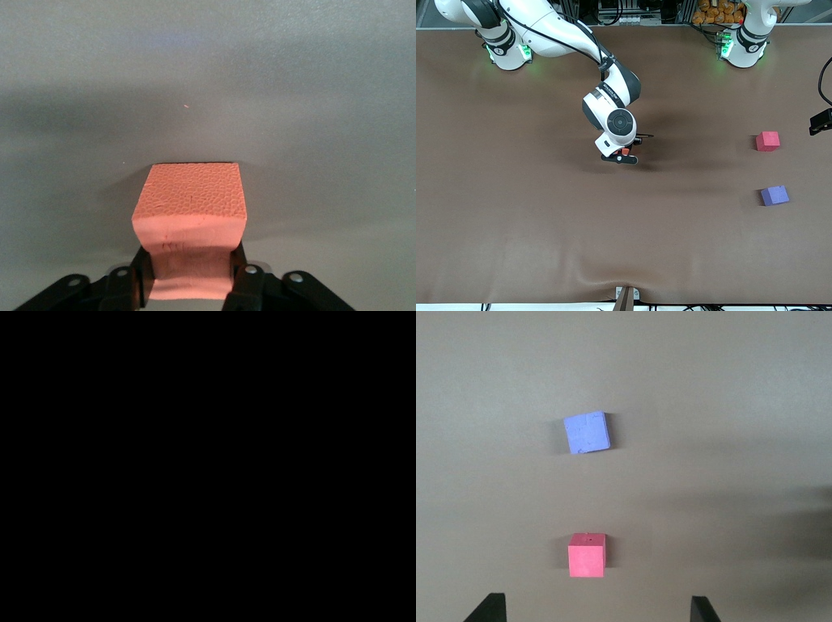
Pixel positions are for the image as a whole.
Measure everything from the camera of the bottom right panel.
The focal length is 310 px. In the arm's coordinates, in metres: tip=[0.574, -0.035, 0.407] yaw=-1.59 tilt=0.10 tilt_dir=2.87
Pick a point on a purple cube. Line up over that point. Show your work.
Purple cube: pixel (587, 432)
Going straight down, the gripper lands at: (618, 487)
Error right in the image ≈ -0.046 m
Error up in the image ≈ 0.098 m
Image right, in the arm's axes = (cos(yaw), sin(yaw)) = (cos(-1.59), sin(-1.59)) = (-0.019, -1.000)
Image up, in the arm's axes = (-sin(yaw), cos(yaw)) = (1.000, -0.019)
Move = error right * image right + error up * image up = -0.046 * (-0.019, -1.000) + 0.098 * (1.000, -0.019) = (0.099, 0.044) m
New position = tip + move = (0.574, -0.035) + (0.099, 0.044) = (0.673, 0.009) m
Distance to move = sqrt(0.099^2 + 0.044^2) = 0.108 m
Lined up to begin with (within 0.02 m)? 0.108 >= 0.02, so no
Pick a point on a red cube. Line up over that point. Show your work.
Red cube: pixel (587, 555)
Going straight down, the gripper lands at: (618, 487)
Error right in the image ≈ -0.056 m
Error up in the image ≈ -0.109 m
Image right, in the arm's axes = (cos(yaw), sin(yaw)) = (cos(-1.59), sin(-1.59)) = (-0.019, -1.000)
Image up, in the arm's axes = (-sin(yaw), cos(yaw)) = (1.000, -0.019)
Move = error right * image right + error up * image up = -0.056 * (-0.019, -1.000) + (-0.109) * (1.000, -0.019) = (-0.108, 0.058) m
New position = tip + move = (0.574, -0.035) + (-0.108, 0.058) = (0.466, 0.023) m
Distance to move = sqrt((-0.108)^2 + 0.058^2) = 0.123 m
Lined up to begin with (within 0.02 m)? 0.123 >= 0.02, so no
